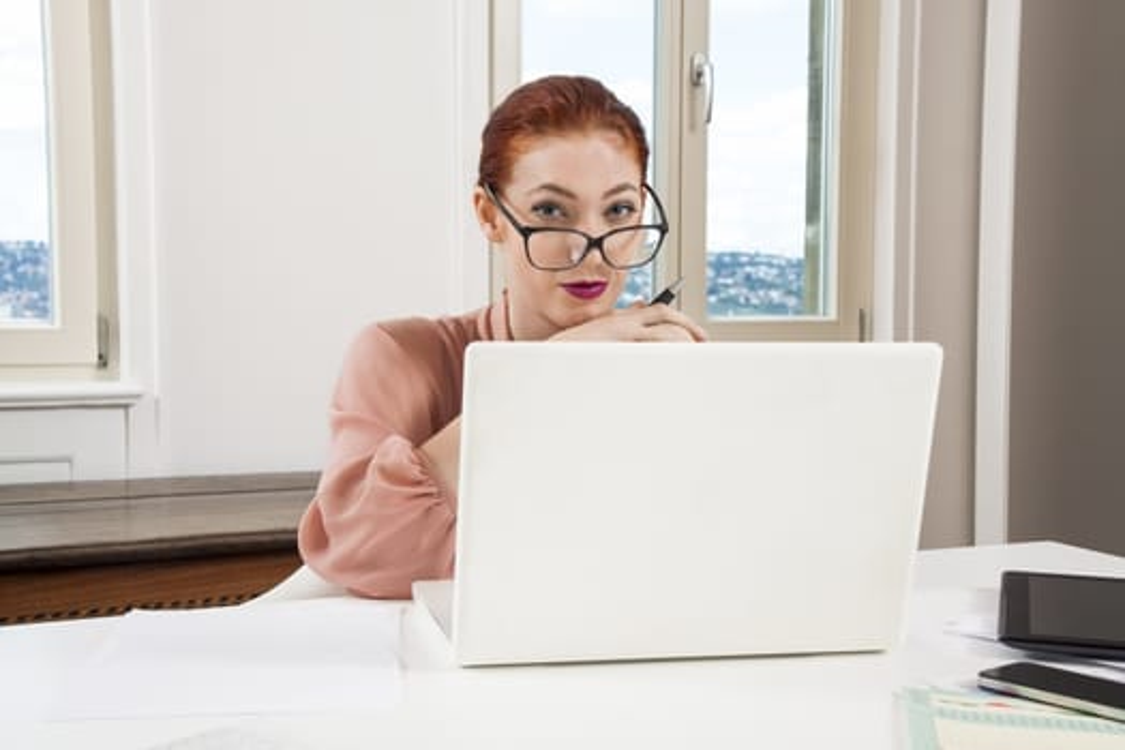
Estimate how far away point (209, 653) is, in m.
0.86
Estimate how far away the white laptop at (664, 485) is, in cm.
84.4
